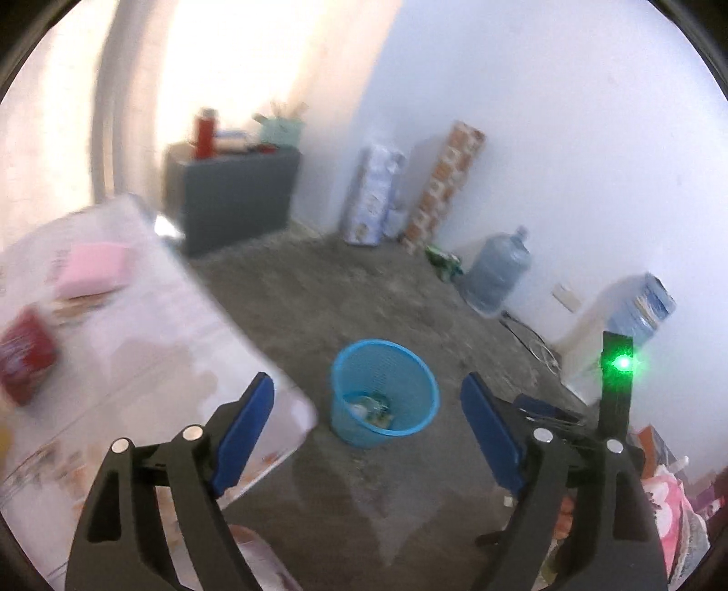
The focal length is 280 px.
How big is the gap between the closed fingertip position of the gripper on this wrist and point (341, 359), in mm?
496

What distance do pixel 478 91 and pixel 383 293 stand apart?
1185mm

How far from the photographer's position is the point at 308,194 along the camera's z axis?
4.284 ft

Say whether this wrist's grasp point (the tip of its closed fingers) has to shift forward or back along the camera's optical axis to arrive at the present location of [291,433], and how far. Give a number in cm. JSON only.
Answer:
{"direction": "forward", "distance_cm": 8.5}

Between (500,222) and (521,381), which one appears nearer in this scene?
(521,381)

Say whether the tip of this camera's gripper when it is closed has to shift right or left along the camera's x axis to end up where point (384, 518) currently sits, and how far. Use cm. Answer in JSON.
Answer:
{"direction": "right", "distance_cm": 5.0}

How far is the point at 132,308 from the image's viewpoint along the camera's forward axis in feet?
0.763

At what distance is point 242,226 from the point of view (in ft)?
3.573

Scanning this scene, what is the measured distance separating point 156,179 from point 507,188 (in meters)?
1.615

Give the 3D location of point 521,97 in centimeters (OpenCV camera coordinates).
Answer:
(78.3, -103.2, 94.1)

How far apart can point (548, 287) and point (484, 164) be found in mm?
738

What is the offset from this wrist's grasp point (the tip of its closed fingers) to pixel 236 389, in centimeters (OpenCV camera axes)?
(-11.2, 4.0, 9.0)

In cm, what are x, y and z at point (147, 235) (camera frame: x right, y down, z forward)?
(-32.7, -10.4, 31.9)

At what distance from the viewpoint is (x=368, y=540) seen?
496mm

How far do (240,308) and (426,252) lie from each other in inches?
42.62

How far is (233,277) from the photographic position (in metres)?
0.977

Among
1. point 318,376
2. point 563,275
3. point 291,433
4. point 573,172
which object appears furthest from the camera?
point 563,275

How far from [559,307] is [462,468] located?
3.500 feet

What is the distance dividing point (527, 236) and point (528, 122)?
23.99 inches

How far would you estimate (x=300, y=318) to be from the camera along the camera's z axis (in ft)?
3.114

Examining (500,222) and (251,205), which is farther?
(500,222)

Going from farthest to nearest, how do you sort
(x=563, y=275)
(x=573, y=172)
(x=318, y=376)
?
(x=563, y=275) → (x=573, y=172) → (x=318, y=376)

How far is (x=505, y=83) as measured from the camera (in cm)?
94.8

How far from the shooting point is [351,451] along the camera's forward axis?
66.7 cm

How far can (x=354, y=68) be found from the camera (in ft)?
2.956

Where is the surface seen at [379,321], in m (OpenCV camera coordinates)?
(0.057, 0.064, 1.065)
